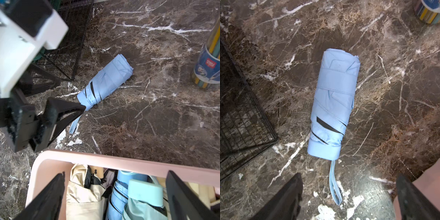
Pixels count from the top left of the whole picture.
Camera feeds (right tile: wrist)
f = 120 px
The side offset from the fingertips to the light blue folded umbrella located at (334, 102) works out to 0.8in to the left.
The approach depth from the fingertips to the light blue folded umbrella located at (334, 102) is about 4.1in.
